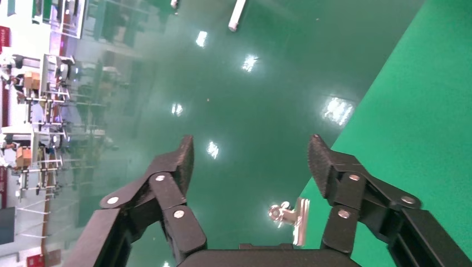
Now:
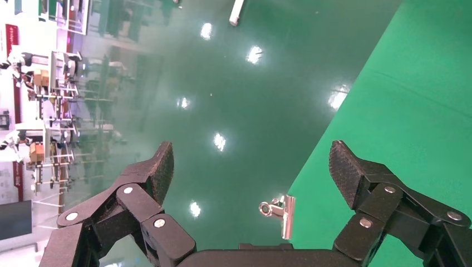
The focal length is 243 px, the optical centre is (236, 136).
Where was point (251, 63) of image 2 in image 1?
[249, 68]
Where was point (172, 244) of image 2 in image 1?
on the gripper
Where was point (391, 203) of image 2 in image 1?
on the gripper
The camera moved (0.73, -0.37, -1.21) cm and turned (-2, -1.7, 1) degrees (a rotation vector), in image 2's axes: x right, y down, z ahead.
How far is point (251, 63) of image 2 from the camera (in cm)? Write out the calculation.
In image 1: (249, 68)
Lens distortion: small
Without the rotation = (249, 68) rotated by (2, 1.7, -1) degrees = (255, 58)
Parallax in y = 58 - 63 = -5 px, too small to triangulate
Depth by eye ~ 55.1 cm
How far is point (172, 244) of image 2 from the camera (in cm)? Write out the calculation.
In image 1: it moves with the camera, so can't triangulate
Depth by eye ~ 7.8 cm
